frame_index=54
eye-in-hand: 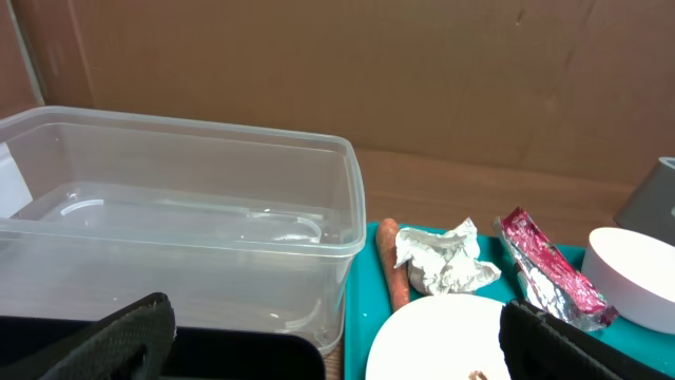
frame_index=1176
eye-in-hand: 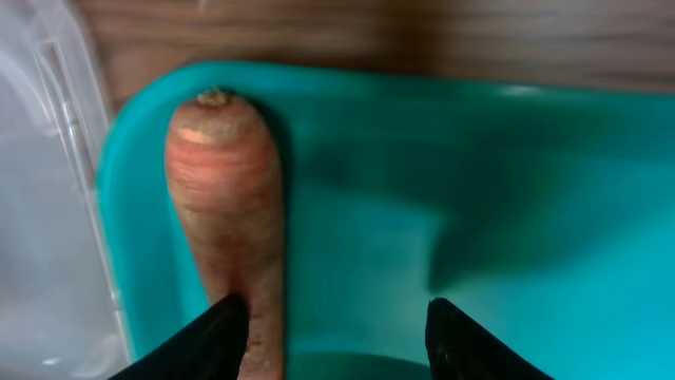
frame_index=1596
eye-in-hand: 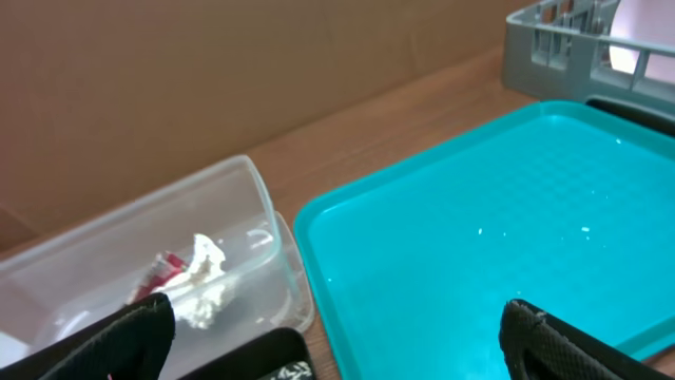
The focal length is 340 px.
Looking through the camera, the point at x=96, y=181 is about 0.61 m away.
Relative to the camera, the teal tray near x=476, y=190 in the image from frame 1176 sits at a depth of 0.09 m.
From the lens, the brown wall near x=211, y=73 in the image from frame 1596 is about 0.56 m away.
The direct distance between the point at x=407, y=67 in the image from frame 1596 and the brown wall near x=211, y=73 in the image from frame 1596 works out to 0.36 m.
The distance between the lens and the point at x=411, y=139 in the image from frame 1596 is 0.52 m.
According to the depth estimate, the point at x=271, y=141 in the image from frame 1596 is 0.65 m from the camera.
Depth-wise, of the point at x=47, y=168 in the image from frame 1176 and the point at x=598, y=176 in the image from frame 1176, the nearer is the point at x=598, y=176 in the image from frame 1176.
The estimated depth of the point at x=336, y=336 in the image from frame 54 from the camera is 0.27 m.
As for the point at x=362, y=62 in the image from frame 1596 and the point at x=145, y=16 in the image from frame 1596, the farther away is the point at x=362, y=62 in the image from frame 1596.
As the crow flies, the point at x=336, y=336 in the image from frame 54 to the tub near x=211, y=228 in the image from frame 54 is 0.18 m.
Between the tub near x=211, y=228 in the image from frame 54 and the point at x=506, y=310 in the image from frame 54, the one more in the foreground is the point at x=506, y=310 in the image from frame 54.
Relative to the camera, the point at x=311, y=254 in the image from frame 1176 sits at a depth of 0.11 m.
